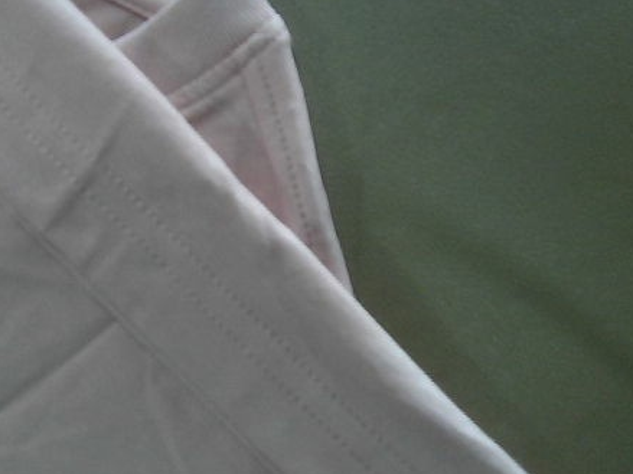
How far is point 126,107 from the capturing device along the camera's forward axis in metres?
0.141

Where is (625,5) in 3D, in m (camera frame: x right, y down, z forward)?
(0.069, -0.052, 0.151)

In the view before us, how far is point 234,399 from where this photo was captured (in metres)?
0.142

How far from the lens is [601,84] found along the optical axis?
15.0cm

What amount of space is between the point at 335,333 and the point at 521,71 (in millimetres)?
71

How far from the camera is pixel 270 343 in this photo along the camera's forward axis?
0.143m

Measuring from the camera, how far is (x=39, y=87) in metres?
0.140

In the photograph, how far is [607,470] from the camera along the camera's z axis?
0.148m

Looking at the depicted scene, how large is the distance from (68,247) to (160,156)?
28mm

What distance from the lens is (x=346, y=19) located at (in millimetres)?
147

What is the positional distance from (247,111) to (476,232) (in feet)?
0.185

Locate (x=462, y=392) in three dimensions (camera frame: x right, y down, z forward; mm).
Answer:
(31, 33, 146)

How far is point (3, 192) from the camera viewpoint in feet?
0.457

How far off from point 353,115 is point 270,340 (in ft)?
0.171

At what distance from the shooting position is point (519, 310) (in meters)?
0.148

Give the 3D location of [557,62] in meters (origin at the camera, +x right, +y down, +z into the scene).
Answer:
(0.053, -0.039, 0.150)

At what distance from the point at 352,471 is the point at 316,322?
1.27 inches

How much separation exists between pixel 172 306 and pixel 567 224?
0.087 metres
